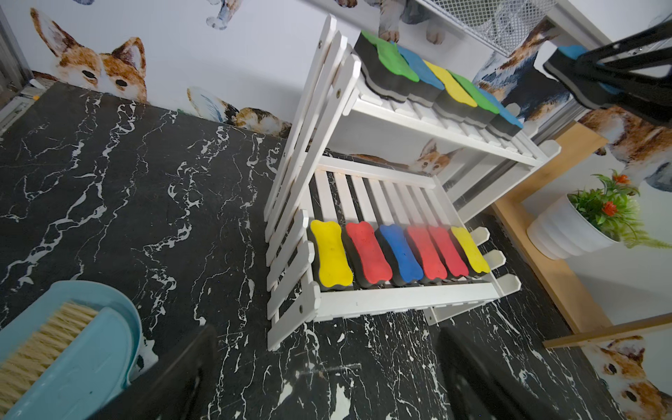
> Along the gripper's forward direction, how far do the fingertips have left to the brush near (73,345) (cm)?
8.3 centimetres
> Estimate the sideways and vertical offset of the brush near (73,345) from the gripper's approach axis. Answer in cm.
left: 24.8 centimetres, down: 12.9 centimetres
